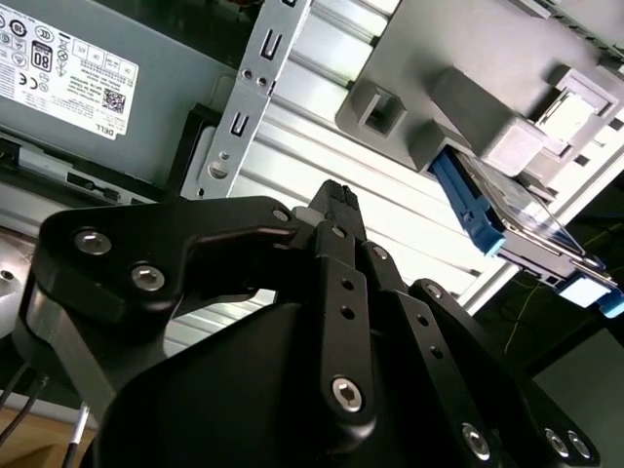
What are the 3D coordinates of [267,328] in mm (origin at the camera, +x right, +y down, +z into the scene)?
(-9, 20, 81)

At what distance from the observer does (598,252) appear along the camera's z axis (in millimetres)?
1429

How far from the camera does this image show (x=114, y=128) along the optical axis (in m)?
0.196

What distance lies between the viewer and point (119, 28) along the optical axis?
17.0cm

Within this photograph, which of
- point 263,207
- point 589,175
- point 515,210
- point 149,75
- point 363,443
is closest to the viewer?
point 363,443

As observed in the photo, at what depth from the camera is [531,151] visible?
8.41 inches

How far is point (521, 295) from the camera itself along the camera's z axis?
5.066 ft

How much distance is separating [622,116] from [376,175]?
22.6 cm

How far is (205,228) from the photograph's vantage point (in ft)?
0.309

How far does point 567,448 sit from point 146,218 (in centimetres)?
10.2

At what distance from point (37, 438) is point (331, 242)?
109.3cm

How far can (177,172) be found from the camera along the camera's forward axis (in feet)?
0.643

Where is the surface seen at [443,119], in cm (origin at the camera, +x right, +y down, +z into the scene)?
(11.8, -10.1, 34.3)

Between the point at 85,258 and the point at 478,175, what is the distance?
0.923 ft

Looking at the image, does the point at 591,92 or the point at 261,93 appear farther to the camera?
the point at 591,92

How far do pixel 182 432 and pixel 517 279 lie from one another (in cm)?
167.4

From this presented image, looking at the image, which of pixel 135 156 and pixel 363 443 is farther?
pixel 135 156

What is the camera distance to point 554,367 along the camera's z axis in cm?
173.0

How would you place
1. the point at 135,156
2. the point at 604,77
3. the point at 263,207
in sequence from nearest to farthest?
the point at 263,207
the point at 135,156
the point at 604,77

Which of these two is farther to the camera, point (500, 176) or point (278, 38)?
point (500, 176)

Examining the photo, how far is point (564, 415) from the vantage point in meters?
0.088

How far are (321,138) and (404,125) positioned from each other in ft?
0.252

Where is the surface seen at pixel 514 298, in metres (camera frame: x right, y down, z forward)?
(0.826, 0.271, 1.555)
